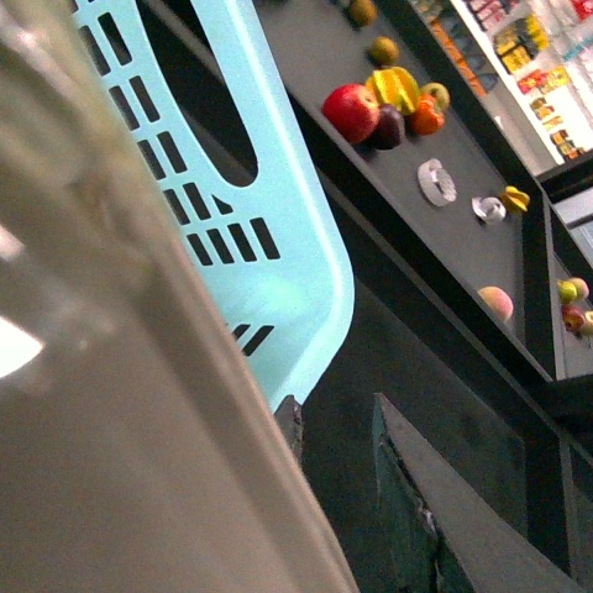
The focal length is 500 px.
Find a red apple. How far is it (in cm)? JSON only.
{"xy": [351, 108], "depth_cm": 81.9}
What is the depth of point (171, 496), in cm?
11.1
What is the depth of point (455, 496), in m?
0.068
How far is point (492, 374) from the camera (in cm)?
88.2
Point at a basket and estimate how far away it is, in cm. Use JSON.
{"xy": [279, 290], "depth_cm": 25.3}
